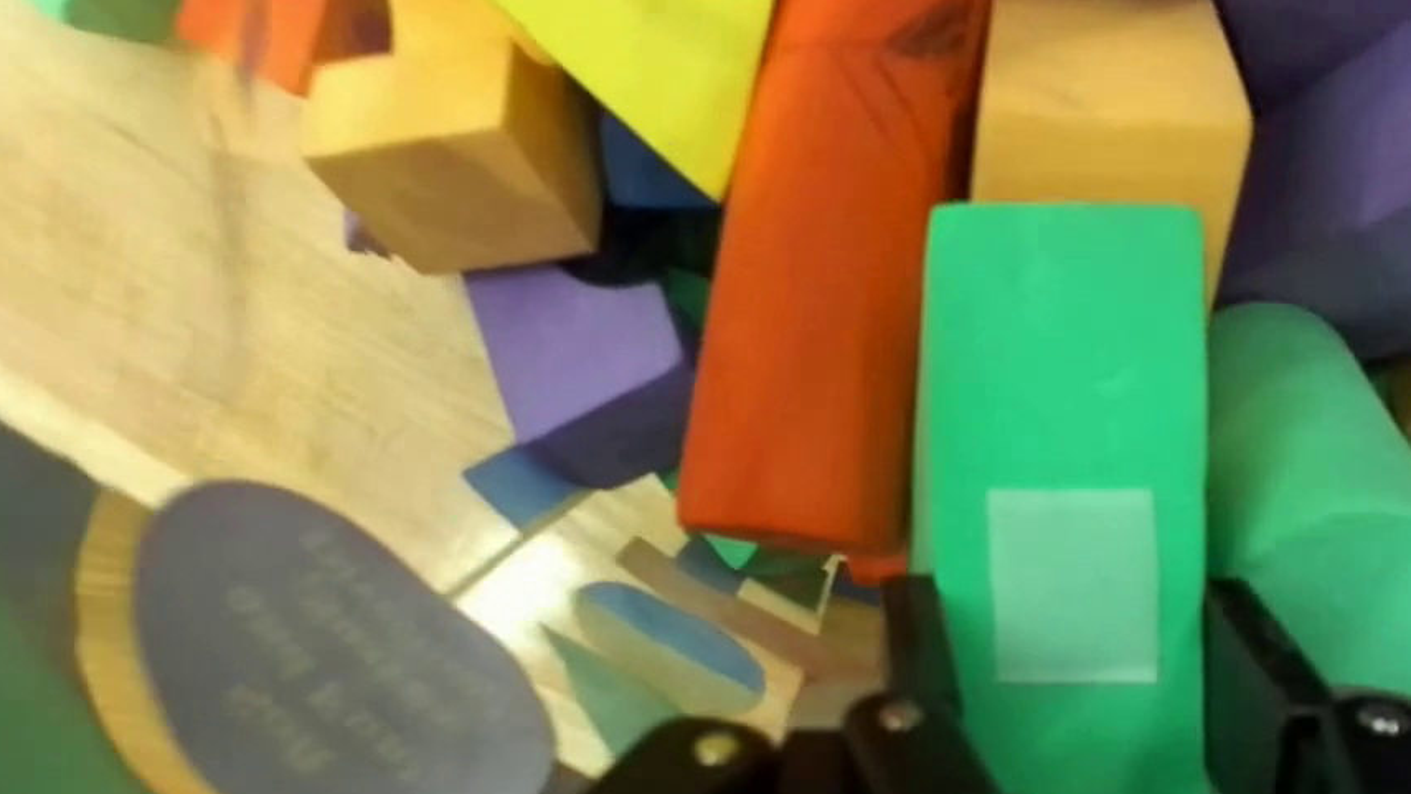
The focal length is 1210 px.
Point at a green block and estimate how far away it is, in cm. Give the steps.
Pixel: (1068, 382)
Opposite edges: (911, 576), (1205, 571)
Size in the image = sqrt((1205 - 911)**2 + (576 - 571)**2) = 294 px
Physical size ~ 3.9 cm
Depth = focal length * physical size / size in the image = 1210 * 3.9 / 294 = 16.1 cm
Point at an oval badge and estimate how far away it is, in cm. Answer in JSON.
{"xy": [344, 677], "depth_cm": 16.1}
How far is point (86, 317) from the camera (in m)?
0.407
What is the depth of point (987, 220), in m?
0.163
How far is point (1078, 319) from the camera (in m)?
0.162
